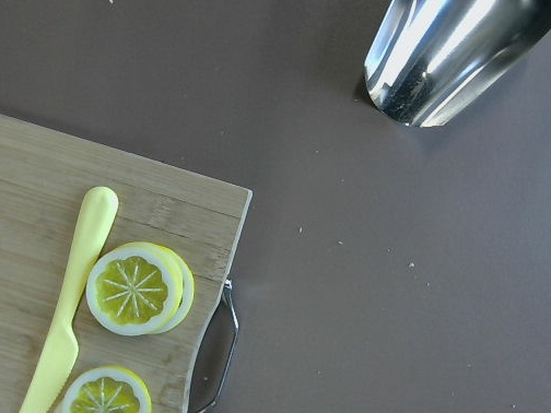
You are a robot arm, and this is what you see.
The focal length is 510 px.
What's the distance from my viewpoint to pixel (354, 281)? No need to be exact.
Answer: 35 cm
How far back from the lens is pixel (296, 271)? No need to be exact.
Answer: 35 cm
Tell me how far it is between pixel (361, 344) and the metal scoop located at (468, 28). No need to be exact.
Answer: 22 cm
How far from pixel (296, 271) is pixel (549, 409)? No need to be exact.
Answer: 20 cm
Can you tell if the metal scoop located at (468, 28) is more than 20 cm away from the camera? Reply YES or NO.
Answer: YES
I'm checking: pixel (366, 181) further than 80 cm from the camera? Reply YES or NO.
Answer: NO
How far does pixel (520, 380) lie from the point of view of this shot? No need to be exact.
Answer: 35 cm
